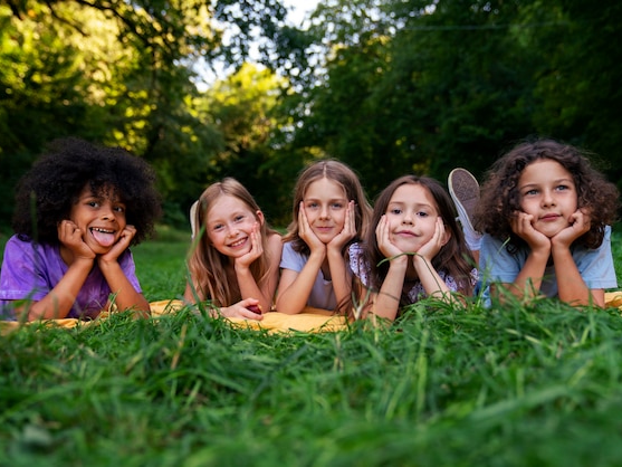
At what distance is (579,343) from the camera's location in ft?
5.30

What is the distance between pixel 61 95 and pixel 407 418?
756 inches

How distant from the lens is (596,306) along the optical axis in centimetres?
240

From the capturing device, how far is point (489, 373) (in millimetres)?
1536

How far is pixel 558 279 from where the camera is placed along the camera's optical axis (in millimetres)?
2849

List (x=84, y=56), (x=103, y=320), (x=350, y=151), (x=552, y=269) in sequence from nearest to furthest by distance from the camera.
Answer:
(x=103, y=320) → (x=552, y=269) → (x=84, y=56) → (x=350, y=151)

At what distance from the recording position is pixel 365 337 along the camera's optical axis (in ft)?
6.37

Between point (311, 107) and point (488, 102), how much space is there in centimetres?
713

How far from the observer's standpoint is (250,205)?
12.9ft

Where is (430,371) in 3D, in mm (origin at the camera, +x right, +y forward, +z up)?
(309, 1505, -357)

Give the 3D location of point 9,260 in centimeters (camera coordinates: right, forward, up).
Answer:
(-166, 318, -15)

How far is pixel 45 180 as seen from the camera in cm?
332

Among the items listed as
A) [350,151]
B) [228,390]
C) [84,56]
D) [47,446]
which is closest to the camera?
[47,446]

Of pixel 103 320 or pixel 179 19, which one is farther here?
pixel 179 19

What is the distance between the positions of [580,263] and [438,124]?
18846 mm

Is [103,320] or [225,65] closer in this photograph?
[103,320]

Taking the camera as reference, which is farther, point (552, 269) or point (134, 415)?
point (552, 269)

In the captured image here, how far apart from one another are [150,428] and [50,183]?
241cm

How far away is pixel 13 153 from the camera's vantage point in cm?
1831

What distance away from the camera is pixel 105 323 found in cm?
252

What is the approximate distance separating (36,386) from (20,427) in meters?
0.20

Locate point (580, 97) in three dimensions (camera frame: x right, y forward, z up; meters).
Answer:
(6.47, 14.02, 3.26)

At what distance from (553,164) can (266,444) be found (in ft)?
7.87
